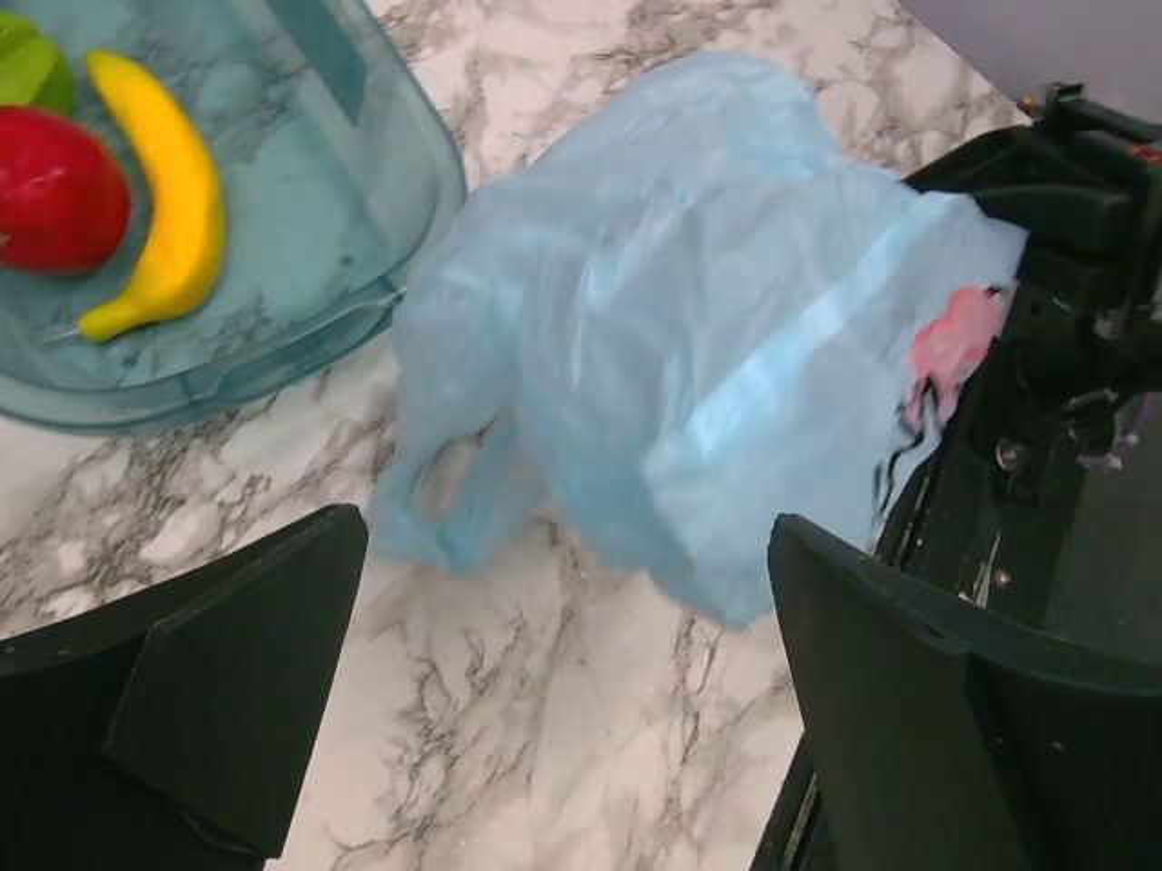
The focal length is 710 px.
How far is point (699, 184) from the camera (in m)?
0.253
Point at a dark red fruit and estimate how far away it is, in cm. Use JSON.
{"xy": [62, 182], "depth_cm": 31.6}
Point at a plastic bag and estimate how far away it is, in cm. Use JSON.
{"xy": [679, 309], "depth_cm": 21.1}
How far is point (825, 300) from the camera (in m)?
0.221
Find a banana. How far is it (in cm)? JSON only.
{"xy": [178, 264], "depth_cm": 35.6}
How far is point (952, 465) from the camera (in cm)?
54.2
